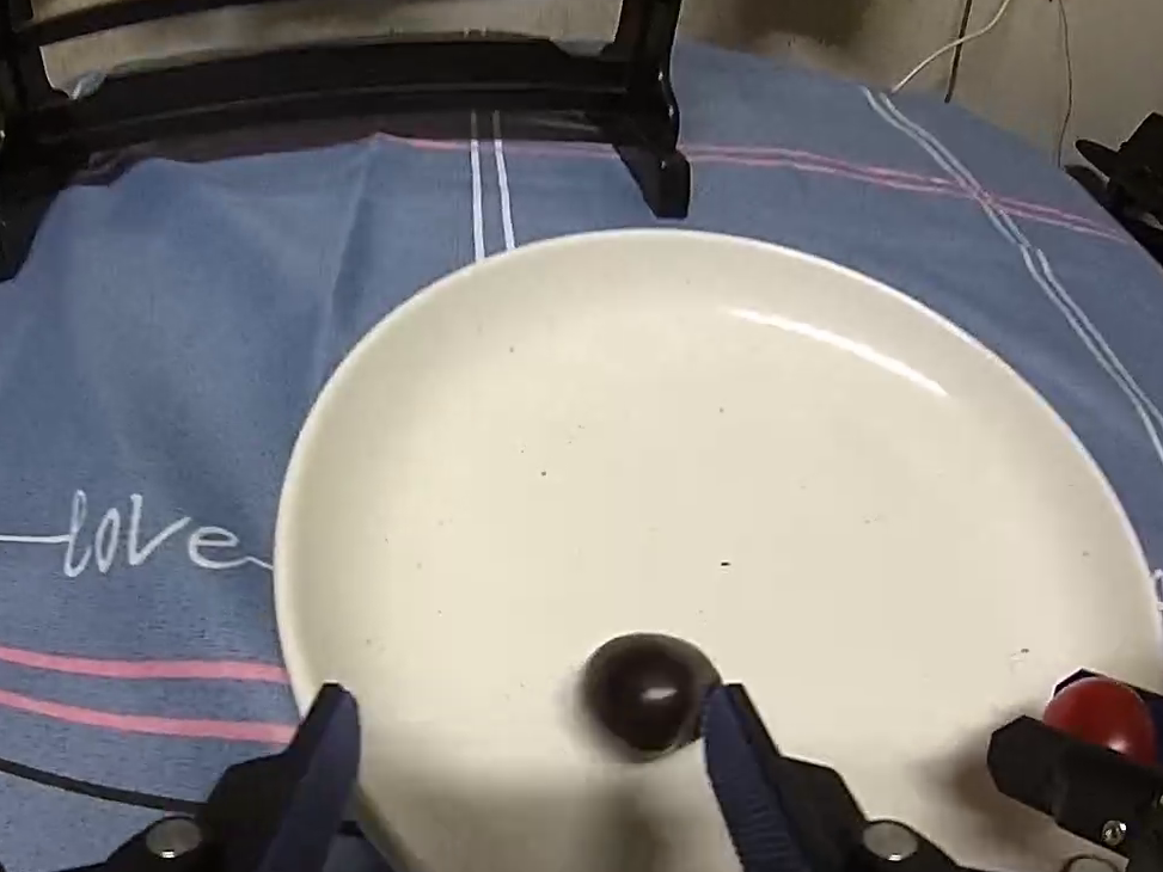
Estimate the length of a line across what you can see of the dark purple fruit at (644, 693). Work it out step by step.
Actual size ≈ 2.7 cm
Edge pixels: (619, 745), (673, 637)
Size in the image = √((673 − 619)² + (745 − 637)²) = 121 px
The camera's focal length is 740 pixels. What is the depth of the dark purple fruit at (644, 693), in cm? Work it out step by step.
Distance = focal length × actual size / size in the image = 740 × 2.7 / 121 = 16.5 cm
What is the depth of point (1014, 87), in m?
0.87
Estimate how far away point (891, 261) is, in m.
0.32
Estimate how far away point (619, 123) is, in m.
0.37
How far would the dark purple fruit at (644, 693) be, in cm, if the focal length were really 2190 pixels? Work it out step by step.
Distance = focal length × actual size / size in the image = 2190 × 2.7 / 121 = 48.9 cm
